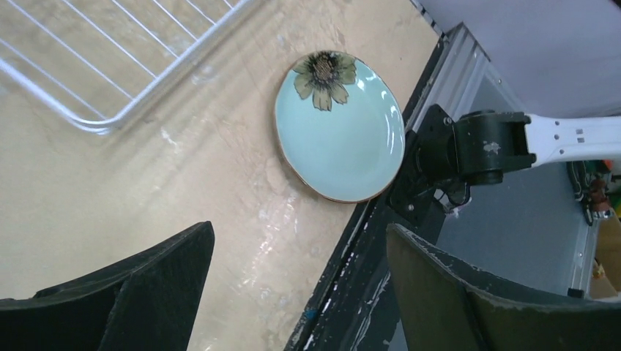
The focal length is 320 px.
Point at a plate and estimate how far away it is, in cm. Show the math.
Pixel: (339, 120)
Edges: (286, 74), (392, 179)
Size in the image = √((392 − 286)² + (179 − 74)²) = 149 px
Real size ≈ 19.4 cm
Distance from the camera = focal length × real size / size in the image = 320 × 19.4 / 149 = 41.7 cm
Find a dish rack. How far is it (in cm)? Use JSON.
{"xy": [97, 55], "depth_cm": 29.9}
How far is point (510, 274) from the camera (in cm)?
55.7
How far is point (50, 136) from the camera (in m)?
0.273
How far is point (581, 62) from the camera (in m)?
0.542
